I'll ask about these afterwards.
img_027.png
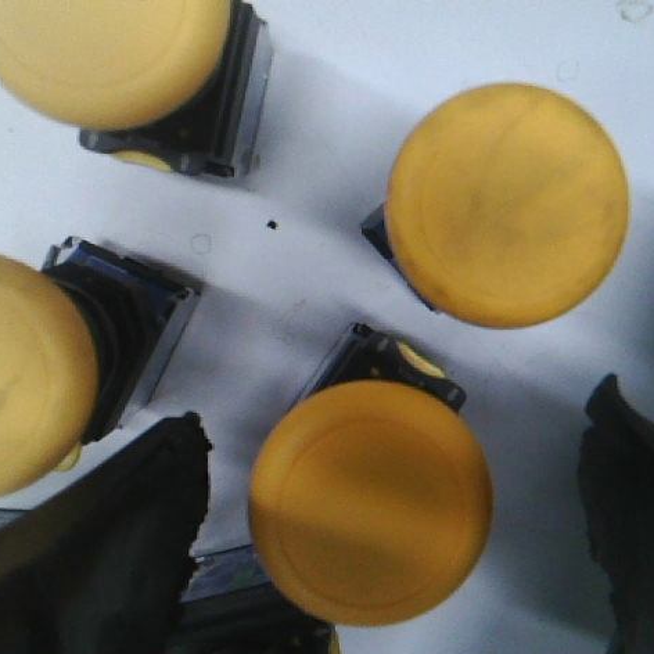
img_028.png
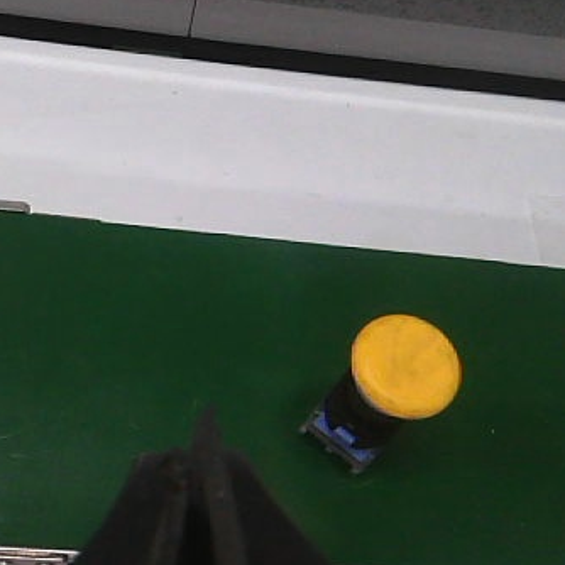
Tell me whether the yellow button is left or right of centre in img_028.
right
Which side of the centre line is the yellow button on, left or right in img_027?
right
